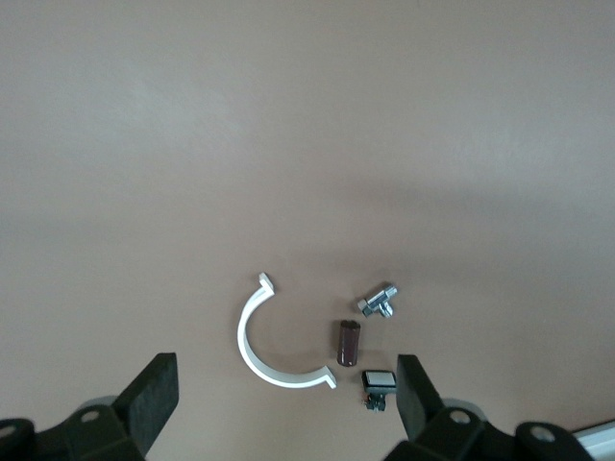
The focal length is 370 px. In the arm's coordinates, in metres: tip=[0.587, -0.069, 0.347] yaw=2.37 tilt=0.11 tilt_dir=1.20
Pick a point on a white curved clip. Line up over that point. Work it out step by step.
White curved clip: at (284, 379)
Where the gripper would land: (291, 230)
Offset right in the picture ≈ -0.017 m
Offset up in the picture ≈ -0.223 m
Picture right, in the arm's axes = (cos(yaw), sin(yaw)) = (cos(2.37), sin(2.37)) = (-0.717, 0.697)
Picture up, in the arm's axes = (-sin(yaw), cos(yaw)) = (-0.697, -0.717)
Move = offset right × picture right + offset up × picture up = -0.017 × (-0.717, 0.697) + (-0.223) × (-0.697, -0.717) = (0.168, 0.148) m
Target = tip + move = (0.587, -0.069) + (0.168, 0.148) = (0.755, 0.079) m
Length of the move = √(0.168² + 0.148²) = 0.224 m
Lined up before moving (within 0.02 m)? 0.224 ≥ 0.02, so no
